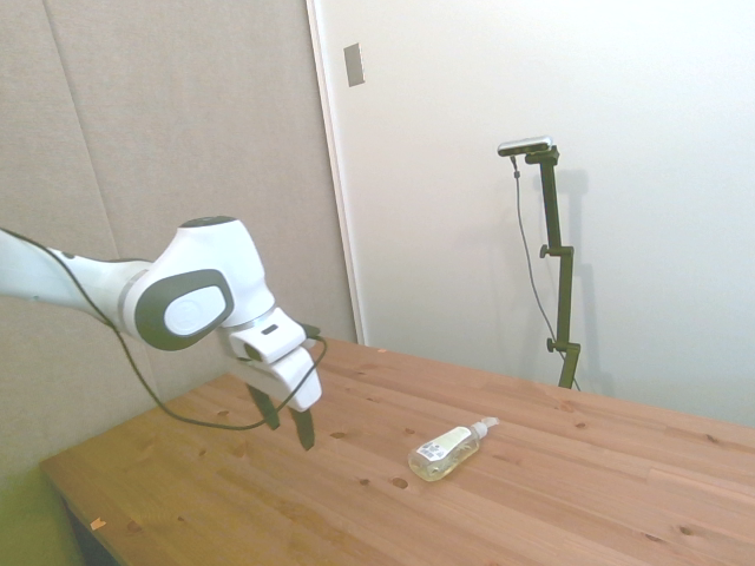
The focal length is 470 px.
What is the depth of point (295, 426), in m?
0.652
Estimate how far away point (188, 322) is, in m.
0.514
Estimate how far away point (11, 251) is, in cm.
46.9
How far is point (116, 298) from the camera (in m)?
0.534
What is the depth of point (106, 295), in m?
0.554
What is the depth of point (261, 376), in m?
0.640
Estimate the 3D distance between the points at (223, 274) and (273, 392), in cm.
18.5
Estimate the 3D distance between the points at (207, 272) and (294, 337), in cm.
13.2
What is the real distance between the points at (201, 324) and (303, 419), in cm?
21.1
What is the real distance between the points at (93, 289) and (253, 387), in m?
0.259
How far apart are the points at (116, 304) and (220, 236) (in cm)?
13.9
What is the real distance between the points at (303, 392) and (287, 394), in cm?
2.9
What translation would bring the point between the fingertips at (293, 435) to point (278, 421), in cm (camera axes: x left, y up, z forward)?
2.7, 1.3, 2.8
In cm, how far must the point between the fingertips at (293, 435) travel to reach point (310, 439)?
5.1
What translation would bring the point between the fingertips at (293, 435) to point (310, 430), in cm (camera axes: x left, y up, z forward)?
-3.3, 2.1, -4.3
